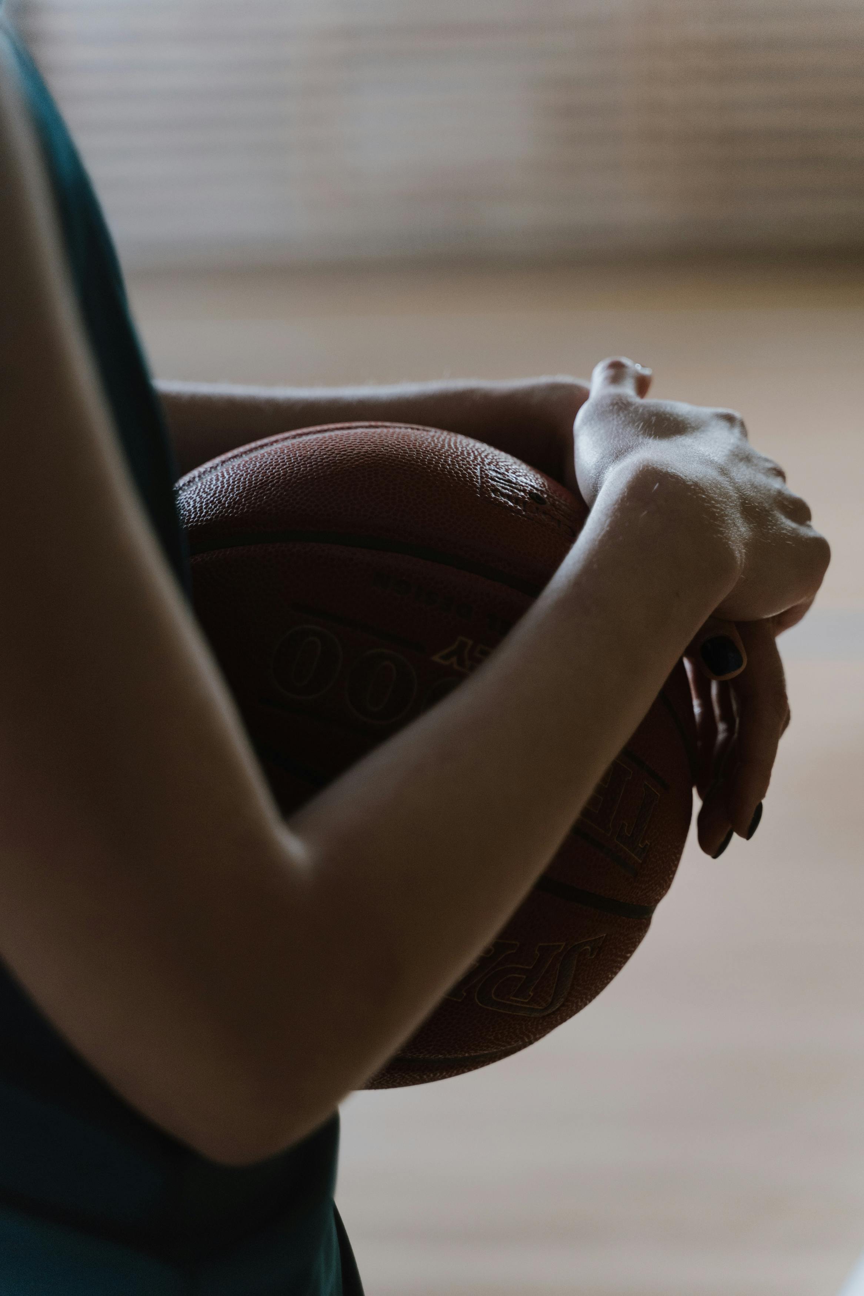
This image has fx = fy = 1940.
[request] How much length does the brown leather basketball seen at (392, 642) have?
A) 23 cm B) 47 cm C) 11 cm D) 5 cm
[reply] A
